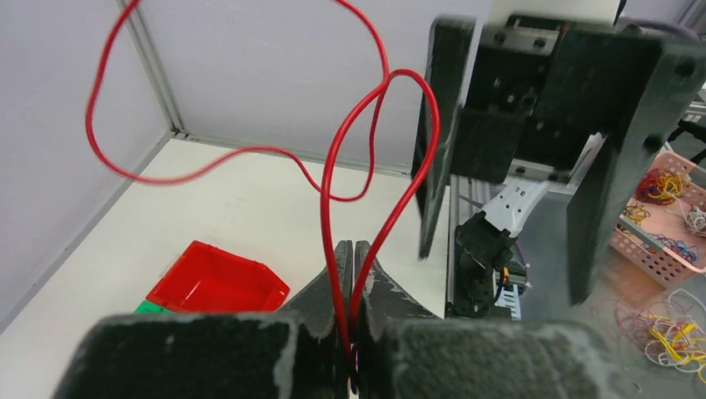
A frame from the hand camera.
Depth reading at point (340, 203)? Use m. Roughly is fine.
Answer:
about 0.79 m
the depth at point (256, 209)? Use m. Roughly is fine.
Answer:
about 0.77 m
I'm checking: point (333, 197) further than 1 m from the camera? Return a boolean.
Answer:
false
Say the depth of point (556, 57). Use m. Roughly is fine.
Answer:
about 0.18 m
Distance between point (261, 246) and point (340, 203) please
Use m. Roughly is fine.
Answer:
about 0.19 m
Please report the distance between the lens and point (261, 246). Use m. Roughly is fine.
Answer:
about 0.71 m
